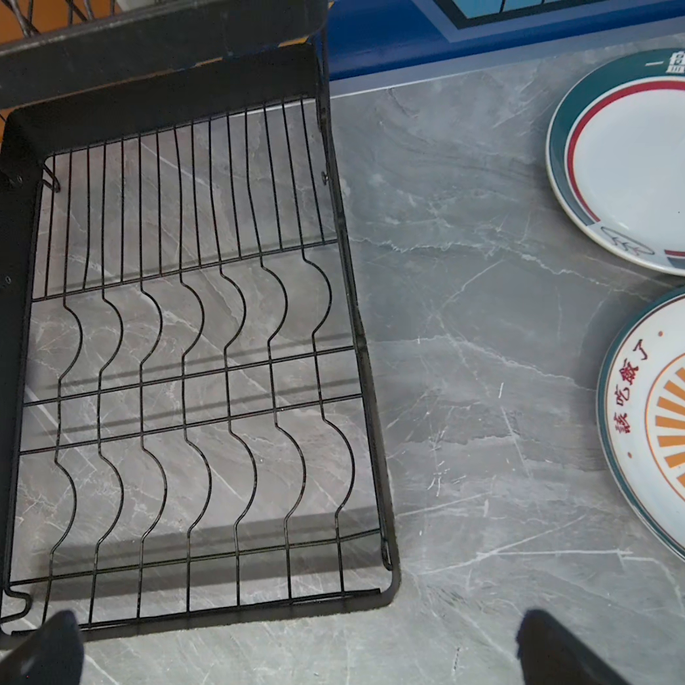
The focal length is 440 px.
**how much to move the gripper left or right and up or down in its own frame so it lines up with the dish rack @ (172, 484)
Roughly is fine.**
To line the gripper up with the dish rack @ (172, 484) in its own frame, it should move 105 millimeters to the left and 136 millimeters down.

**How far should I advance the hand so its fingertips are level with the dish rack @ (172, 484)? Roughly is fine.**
Ignoring sideways offset, the dish rack is ahead of the fingertips along the approach axis by 218 millimeters.

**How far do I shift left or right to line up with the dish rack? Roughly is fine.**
For the fingers to line up with the dish rack, the hand should shift 105 millimeters to the left.

